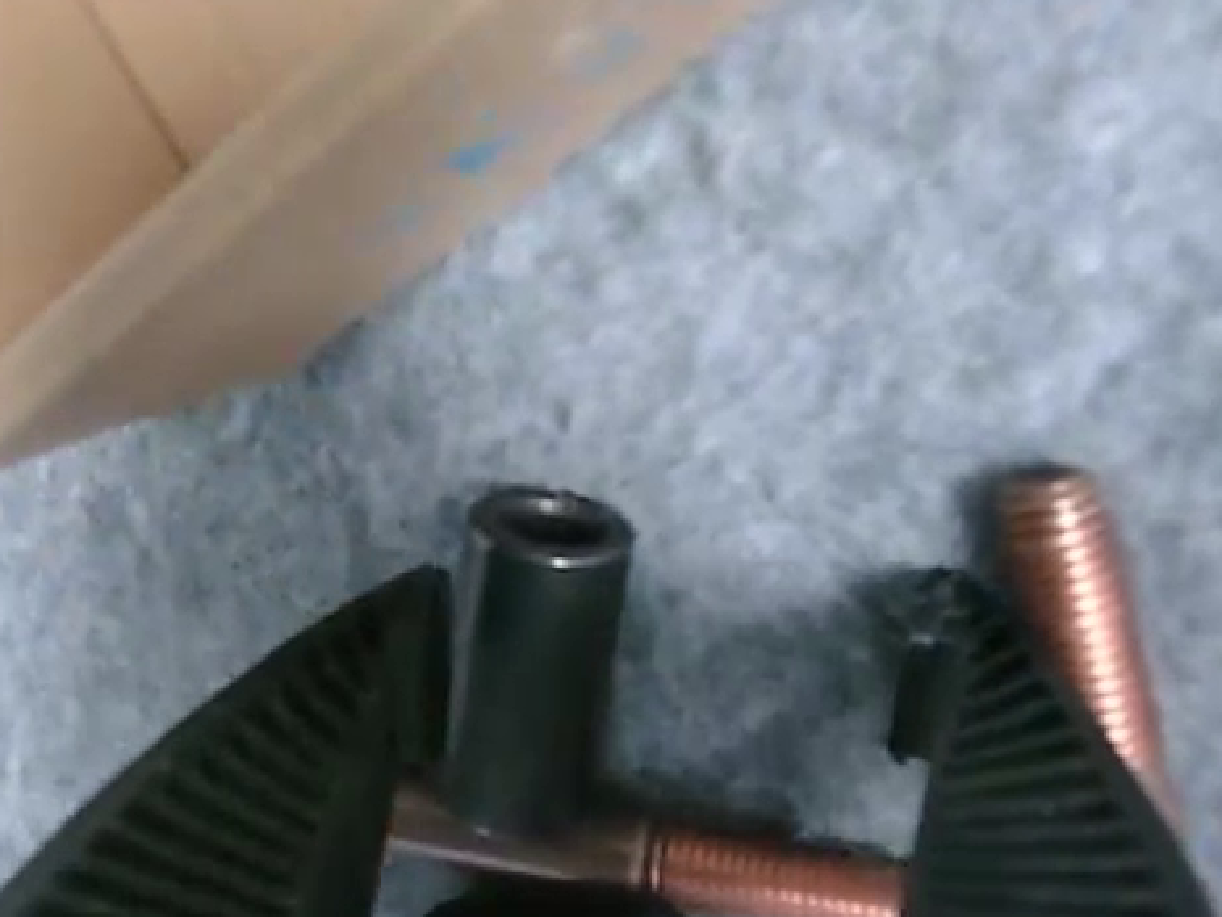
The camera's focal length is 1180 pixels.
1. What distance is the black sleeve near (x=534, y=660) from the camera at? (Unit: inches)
Roughly 4.7in.
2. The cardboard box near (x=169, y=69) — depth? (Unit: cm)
I'd say 13.4cm.
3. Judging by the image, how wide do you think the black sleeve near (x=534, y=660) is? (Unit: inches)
roughly 0.6in
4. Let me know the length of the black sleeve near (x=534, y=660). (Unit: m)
It comes to about 0.036m.
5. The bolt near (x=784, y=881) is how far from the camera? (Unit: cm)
Somewhere near 12.2cm.
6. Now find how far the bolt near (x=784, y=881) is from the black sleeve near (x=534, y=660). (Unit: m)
It comes to 0.035m.
